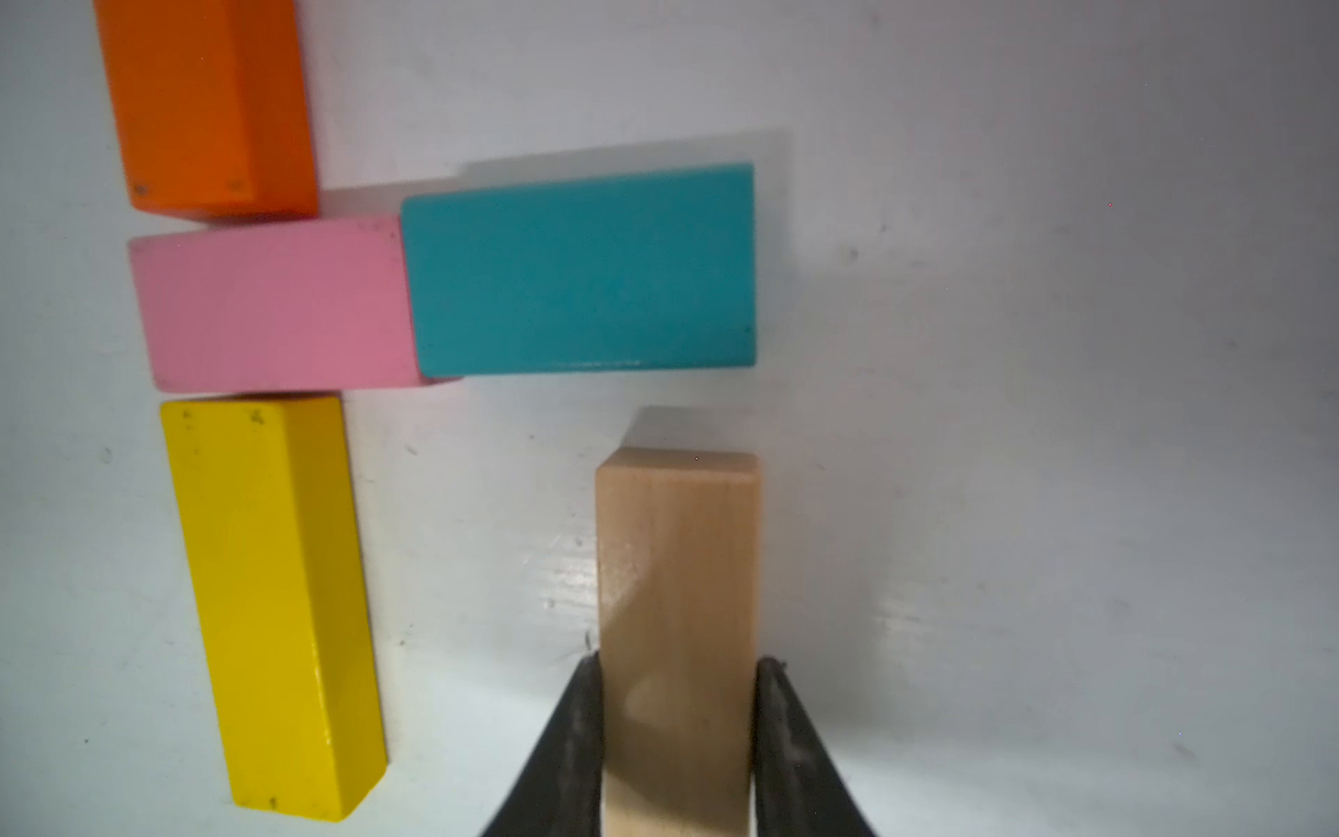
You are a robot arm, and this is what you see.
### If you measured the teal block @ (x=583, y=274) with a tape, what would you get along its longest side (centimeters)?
approx. 5.8cm

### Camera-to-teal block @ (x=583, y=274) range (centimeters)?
approx. 7.6cm

